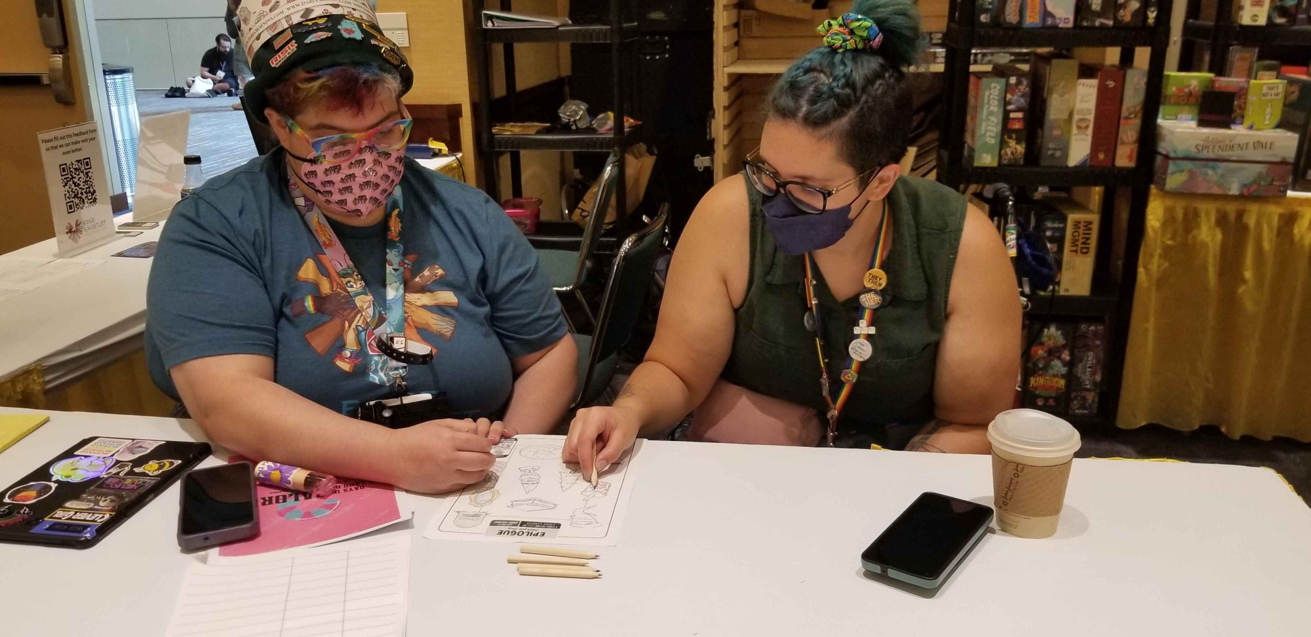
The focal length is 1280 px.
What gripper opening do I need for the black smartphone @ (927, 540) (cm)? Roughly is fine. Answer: 8
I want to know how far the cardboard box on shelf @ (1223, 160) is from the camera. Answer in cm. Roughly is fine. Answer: 254
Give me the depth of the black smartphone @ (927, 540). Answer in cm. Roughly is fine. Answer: 128
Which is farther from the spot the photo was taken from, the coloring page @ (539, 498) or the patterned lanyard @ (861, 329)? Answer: patterned lanyard
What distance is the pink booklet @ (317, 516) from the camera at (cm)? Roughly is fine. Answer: 137
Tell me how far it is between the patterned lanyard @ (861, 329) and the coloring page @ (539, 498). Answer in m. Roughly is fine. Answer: 0.50
